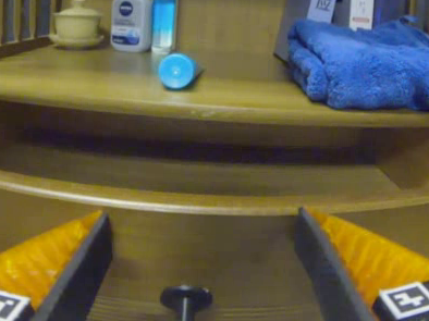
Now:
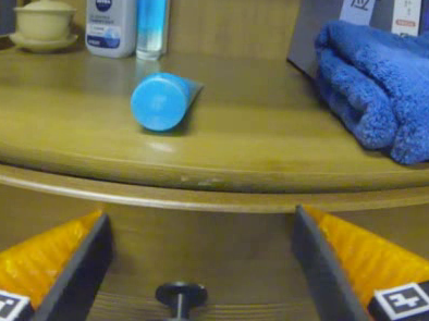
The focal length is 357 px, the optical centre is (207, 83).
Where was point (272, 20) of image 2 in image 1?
[261, 21]
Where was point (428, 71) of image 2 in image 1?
[351, 47]
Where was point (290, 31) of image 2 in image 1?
[276, 30]
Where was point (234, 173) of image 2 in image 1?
[222, 108]
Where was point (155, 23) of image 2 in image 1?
[166, 25]
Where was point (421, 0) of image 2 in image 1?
[374, 1]
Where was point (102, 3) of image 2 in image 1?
[125, 10]
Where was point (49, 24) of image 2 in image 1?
[81, 26]
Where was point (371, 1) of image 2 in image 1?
[332, 3]
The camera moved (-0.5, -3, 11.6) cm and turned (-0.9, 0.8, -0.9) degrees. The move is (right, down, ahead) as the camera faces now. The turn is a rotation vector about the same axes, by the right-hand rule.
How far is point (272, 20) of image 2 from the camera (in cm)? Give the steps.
Same point in image 1: (261, 21)
Lens distortion: too large to triangulate
Depth ≈ 51.1 cm
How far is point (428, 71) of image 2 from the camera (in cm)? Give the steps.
Same point in image 1: (351, 47)
Lens distortion: too large to triangulate
Depth ≈ 18.0 cm
